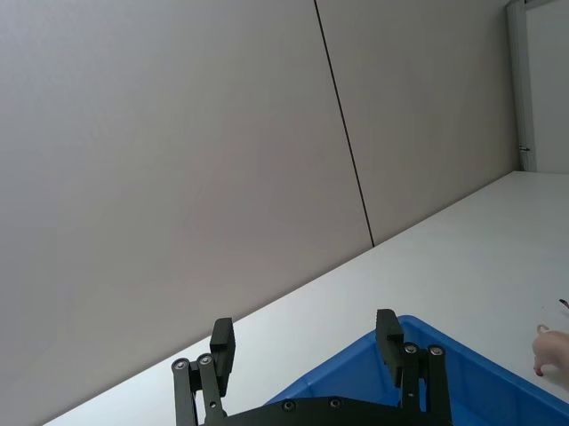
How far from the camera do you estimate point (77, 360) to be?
1.448 ft

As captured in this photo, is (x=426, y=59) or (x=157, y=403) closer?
(x=157, y=403)

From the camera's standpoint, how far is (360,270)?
1.931ft

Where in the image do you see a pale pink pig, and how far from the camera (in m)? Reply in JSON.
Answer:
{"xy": [553, 349], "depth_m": 0.295}

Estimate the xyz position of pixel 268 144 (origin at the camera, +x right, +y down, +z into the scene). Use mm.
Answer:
(-27, -96, 530)

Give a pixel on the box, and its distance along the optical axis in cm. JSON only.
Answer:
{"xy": [462, 356], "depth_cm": 28.7}

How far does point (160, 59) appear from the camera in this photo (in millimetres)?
454

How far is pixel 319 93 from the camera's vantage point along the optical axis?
56.0cm

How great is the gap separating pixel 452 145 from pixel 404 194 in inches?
5.90

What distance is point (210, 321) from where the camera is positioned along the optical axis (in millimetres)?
523

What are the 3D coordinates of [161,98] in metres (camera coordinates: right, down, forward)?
(-0.164, -0.143, 0.459)

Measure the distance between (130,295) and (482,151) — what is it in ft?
2.363

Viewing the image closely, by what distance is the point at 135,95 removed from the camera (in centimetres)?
44.5

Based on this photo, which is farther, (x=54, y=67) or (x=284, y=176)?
(x=284, y=176)

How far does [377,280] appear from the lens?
548 mm

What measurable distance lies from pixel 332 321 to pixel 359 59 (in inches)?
16.60

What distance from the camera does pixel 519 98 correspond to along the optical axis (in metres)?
0.719

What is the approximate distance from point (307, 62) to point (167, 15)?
21.0 cm
